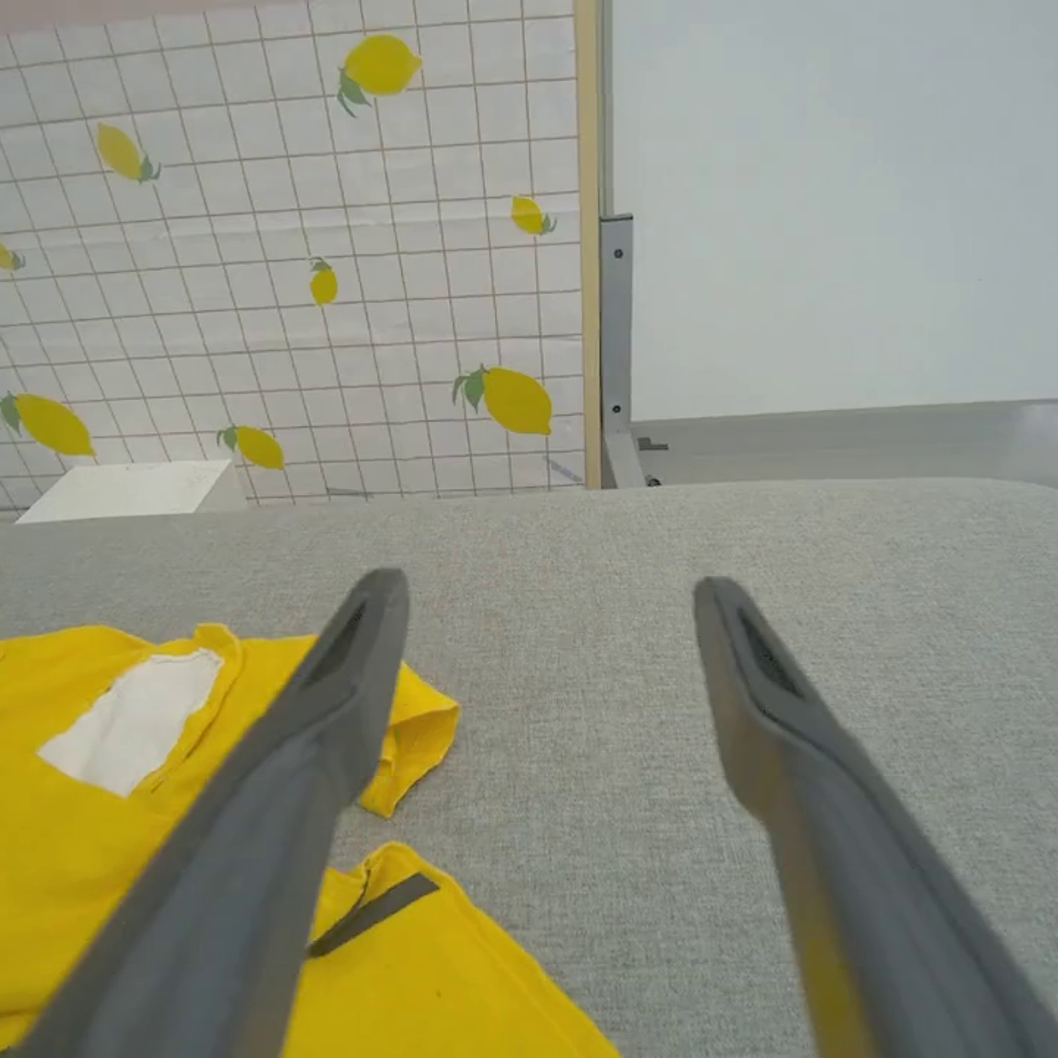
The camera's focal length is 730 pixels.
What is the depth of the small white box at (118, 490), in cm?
89.6
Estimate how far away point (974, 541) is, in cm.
36.0
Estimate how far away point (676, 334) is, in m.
1.00
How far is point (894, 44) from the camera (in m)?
0.80
